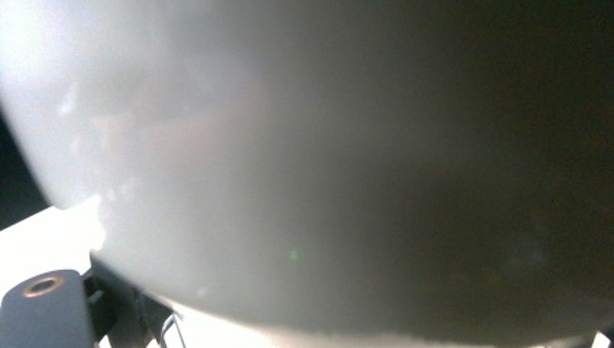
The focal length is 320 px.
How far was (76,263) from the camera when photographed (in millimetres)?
392

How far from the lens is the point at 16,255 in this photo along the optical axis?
0.403 meters

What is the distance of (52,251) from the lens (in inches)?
16.17
